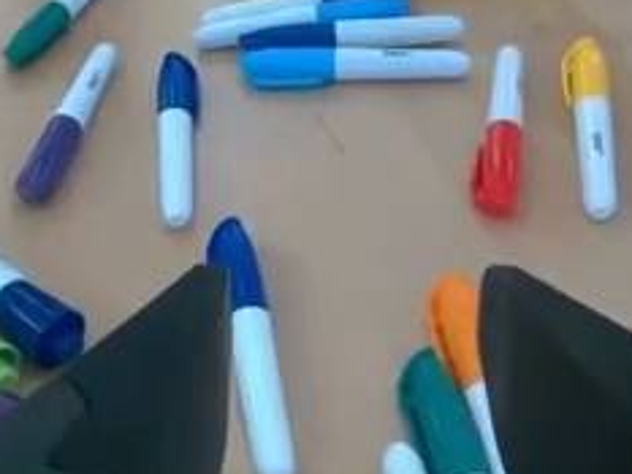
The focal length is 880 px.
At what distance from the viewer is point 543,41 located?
1.152ft

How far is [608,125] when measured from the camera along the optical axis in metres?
0.304

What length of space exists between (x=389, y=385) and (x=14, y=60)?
20.9 centimetres

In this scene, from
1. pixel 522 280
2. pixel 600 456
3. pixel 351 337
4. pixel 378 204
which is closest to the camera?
pixel 600 456

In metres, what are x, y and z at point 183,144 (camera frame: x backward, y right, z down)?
(-0.308, -0.047, -0.033)

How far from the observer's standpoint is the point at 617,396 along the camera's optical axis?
7.5 cm

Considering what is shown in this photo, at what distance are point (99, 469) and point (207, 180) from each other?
0.247 m

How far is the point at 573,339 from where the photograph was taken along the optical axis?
85 millimetres

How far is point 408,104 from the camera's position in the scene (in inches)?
12.92

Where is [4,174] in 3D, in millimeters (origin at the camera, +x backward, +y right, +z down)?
(-310, -112, -23)

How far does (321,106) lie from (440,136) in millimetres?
47

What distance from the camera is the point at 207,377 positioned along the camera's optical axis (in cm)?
8.7

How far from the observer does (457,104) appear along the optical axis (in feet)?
1.072

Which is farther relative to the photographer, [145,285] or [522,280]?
[145,285]

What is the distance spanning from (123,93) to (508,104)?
0.146 metres

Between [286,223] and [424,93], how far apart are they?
0.271 ft

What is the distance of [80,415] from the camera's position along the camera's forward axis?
0.068 meters

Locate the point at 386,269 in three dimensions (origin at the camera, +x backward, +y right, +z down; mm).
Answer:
(-274, 21, 9)

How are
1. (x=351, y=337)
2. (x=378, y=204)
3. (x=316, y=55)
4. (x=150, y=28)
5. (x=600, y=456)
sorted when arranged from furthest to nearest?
1. (x=150, y=28)
2. (x=316, y=55)
3. (x=378, y=204)
4. (x=351, y=337)
5. (x=600, y=456)

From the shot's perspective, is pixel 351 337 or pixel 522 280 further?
pixel 351 337

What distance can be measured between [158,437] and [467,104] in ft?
0.899

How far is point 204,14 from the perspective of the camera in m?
0.356

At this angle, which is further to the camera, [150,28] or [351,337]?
[150,28]
